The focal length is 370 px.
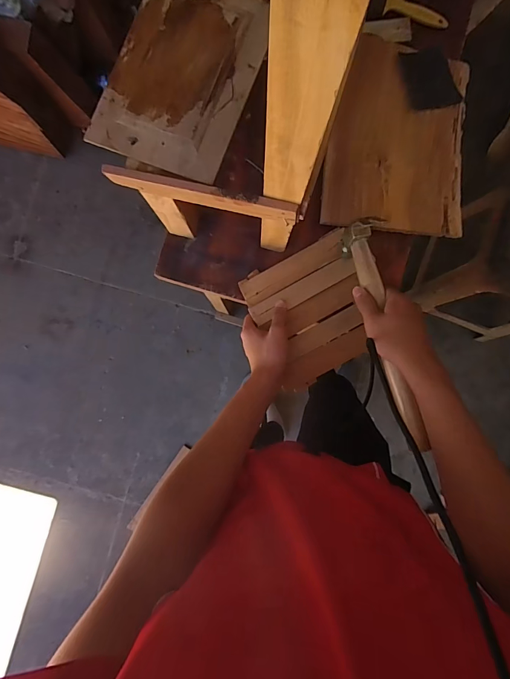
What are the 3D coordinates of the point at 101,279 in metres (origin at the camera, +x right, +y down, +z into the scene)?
(-0.626, -0.249, 1.505)

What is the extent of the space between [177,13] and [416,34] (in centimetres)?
46.3

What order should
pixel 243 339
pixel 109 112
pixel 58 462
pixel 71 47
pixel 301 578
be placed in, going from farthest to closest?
pixel 58 462 > pixel 71 47 > pixel 243 339 > pixel 109 112 > pixel 301 578

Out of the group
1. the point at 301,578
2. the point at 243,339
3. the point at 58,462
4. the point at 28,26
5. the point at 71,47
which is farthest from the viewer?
the point at 58,462

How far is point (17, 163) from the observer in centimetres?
142.3

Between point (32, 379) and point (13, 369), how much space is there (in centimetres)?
8.1

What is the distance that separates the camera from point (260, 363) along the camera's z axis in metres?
0.520

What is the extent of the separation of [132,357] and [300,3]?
1.404 metres

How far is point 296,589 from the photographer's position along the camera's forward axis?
29.0 centimetres

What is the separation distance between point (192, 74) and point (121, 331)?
119.7 cm

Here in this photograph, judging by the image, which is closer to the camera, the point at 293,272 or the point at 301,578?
the point at 301,578

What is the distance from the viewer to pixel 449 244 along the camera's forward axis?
3.338 ft

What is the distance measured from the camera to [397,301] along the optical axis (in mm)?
465

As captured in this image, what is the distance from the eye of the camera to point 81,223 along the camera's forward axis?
4.784 ft

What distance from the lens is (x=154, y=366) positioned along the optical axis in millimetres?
1436

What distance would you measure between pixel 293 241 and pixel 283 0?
17.58 inches

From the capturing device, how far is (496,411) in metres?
1.187

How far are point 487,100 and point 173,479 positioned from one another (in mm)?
1829

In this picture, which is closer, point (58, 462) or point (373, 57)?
point (373, 57)

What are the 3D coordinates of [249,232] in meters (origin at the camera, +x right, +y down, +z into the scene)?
(-0.008, -0.174, 0.591)

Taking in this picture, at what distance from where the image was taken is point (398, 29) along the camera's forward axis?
23.91 inches

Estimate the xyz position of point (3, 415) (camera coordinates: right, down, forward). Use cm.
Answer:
(-98.1, 29.5, 146.0)

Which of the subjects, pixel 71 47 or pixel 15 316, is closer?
pixel 71 47
